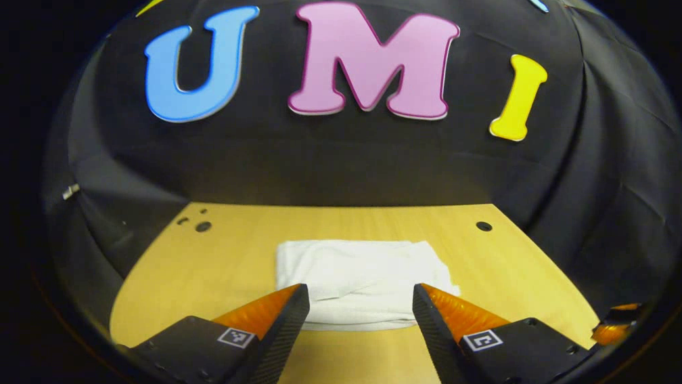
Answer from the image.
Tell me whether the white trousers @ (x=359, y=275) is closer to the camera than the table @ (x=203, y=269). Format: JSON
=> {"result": true}
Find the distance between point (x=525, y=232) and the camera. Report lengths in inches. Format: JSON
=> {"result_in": 25.2}
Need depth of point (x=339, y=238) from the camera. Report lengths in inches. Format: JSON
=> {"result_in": 20.6}
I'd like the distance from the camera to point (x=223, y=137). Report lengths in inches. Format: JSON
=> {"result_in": 18.1}
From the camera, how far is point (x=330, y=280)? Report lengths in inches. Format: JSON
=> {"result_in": 13.8}
